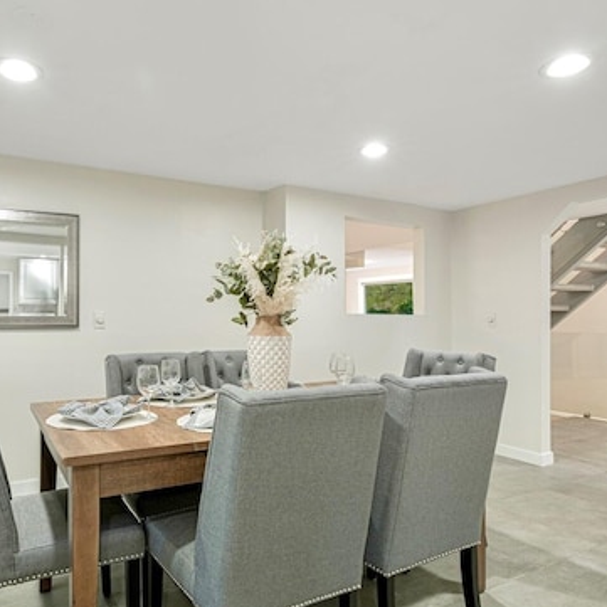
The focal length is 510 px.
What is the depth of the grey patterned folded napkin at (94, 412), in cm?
189.6
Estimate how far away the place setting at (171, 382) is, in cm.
227.0
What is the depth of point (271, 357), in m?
2.098
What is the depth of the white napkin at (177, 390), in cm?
227.6
